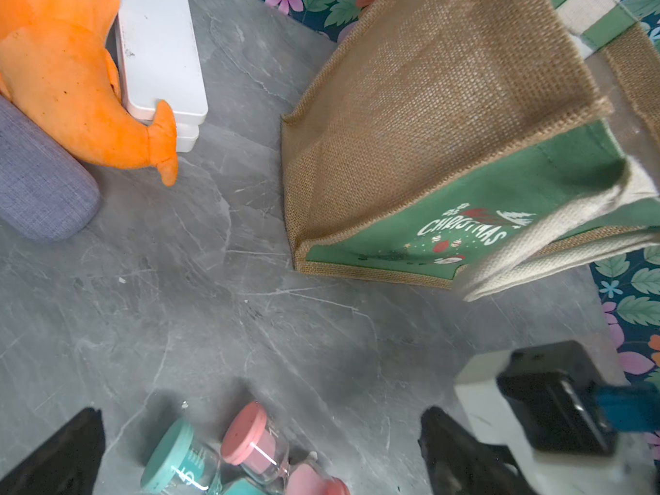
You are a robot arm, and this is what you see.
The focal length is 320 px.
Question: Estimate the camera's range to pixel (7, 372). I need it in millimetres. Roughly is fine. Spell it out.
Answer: One hundred seventy-six millimetres.

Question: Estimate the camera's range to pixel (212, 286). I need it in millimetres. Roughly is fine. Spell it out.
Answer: Two hundred seventy-five millimetres.

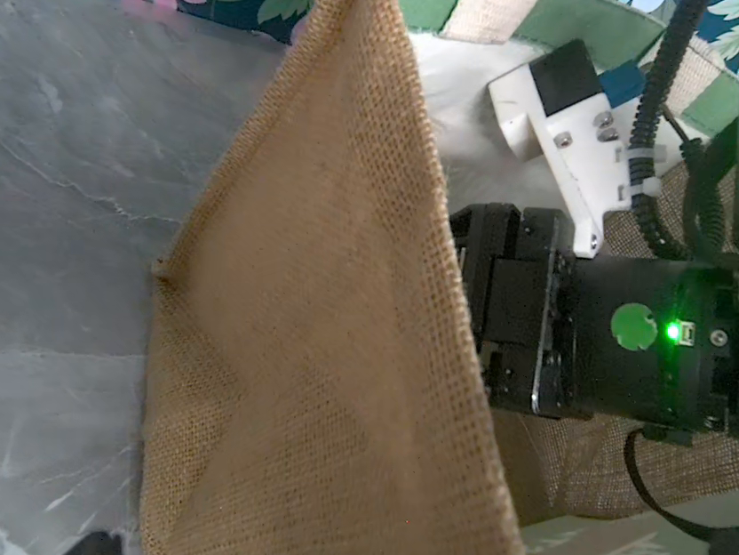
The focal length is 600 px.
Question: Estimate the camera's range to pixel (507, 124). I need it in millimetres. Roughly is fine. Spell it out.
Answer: Two hundred forty-six millimetres.

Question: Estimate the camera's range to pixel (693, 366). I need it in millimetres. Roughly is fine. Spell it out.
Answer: One hundred seventy-one millimetres.

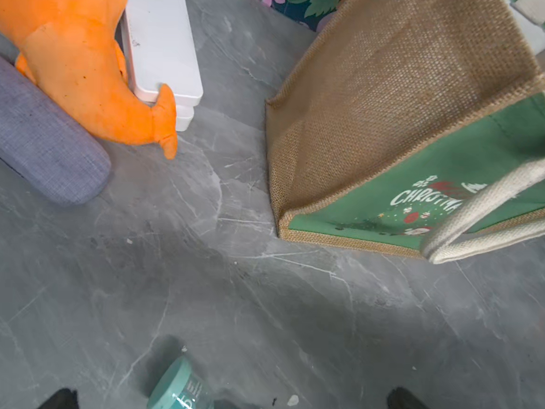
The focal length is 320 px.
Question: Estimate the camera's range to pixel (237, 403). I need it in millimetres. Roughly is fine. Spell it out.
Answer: Two hundred seventy-two millimetres.

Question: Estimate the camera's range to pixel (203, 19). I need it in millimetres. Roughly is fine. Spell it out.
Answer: Four hundred twenty-nine millimetres.

